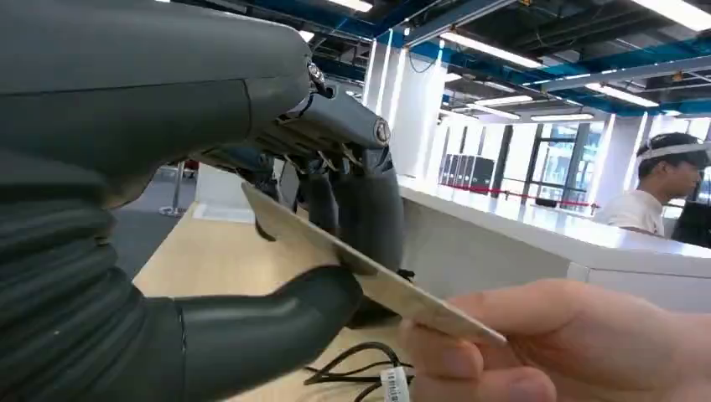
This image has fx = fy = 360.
### What is the distance between the camera and the point at (407, 169)?
320 centimetres

### Need depth of the point at (692, 272) from the camera.
27 centimetres

### Can you measure the point at (632, 268) to the point at (686, 301)?
7 centimetres

### If I'm looking through this camera, how far away is the point at (686, 301)?
27 centimetres

### how far is it the point at (692, 272) to the point at (401, 162)
295 centimetres

### how far away is the point at (632, 268) from the camera in this shot
25 centimetres

### Say the depth of the point at (401, 162).
319 centimetres

